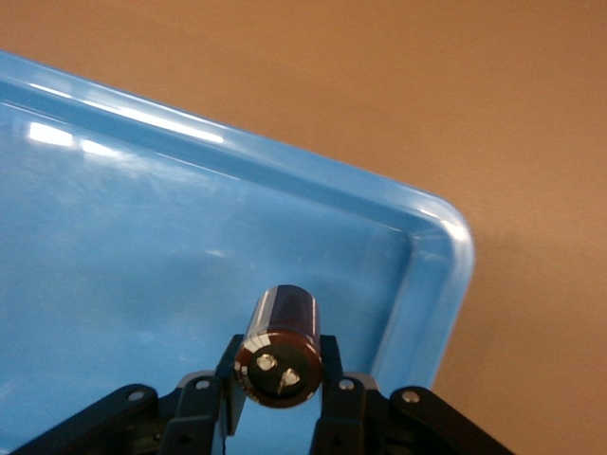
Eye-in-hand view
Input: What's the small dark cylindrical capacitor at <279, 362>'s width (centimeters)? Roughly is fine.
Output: 3 cm.
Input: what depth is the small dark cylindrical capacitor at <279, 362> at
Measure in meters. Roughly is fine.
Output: 0.12 m.
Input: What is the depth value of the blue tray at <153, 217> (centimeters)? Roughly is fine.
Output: 21 cm.
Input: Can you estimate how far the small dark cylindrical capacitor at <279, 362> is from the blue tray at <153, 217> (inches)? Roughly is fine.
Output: 5 in.
